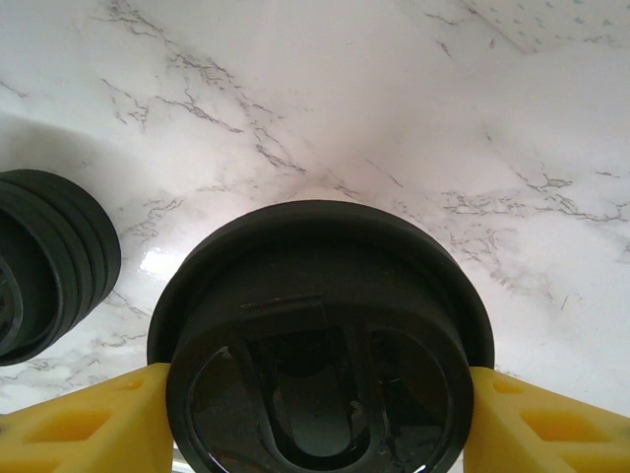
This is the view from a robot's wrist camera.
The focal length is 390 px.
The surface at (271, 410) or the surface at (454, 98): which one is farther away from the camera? surface at (454, 98)
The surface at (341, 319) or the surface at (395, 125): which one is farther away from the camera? surface at (395, 125)
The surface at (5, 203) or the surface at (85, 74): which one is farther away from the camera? surface at (85, 74)
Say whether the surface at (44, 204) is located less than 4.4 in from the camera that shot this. no
